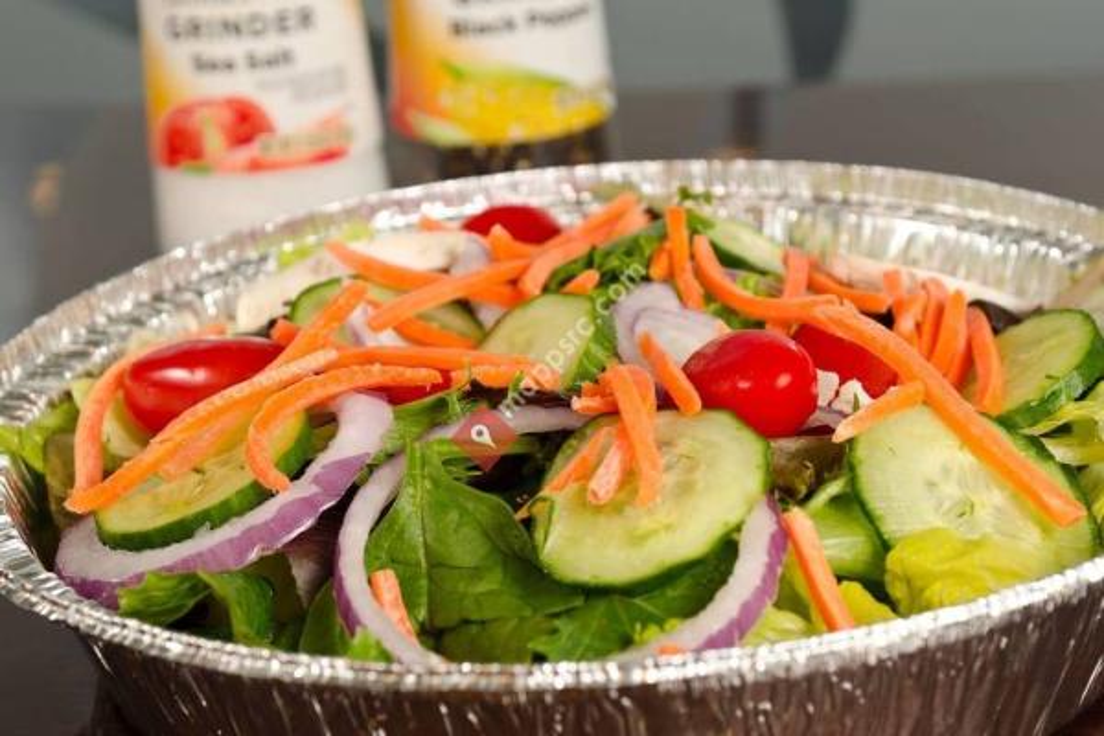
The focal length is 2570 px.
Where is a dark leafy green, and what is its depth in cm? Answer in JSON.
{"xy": [460, 552], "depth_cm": 44.1}
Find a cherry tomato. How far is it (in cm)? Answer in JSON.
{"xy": [190, 374], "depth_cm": 49.4}
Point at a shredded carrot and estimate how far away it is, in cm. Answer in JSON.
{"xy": [954, 414], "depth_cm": 45.0}
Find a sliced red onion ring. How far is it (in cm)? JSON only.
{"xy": [243, 530], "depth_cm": 44.2}
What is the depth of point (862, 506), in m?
0.444
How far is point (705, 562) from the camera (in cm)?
42.4
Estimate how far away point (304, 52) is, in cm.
64.4
